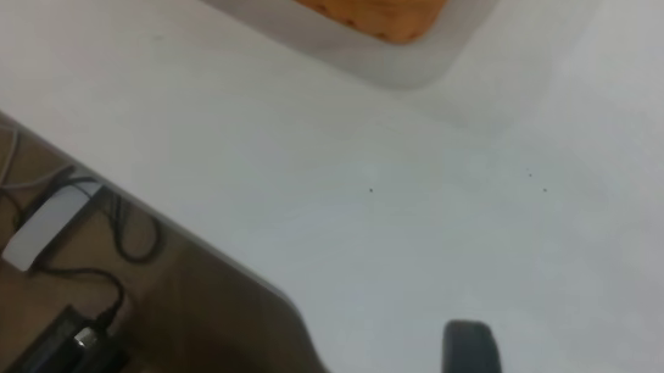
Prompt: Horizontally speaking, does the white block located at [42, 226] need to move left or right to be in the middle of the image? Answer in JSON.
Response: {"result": "right"}

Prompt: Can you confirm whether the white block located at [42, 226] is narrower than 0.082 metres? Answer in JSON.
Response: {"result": true}

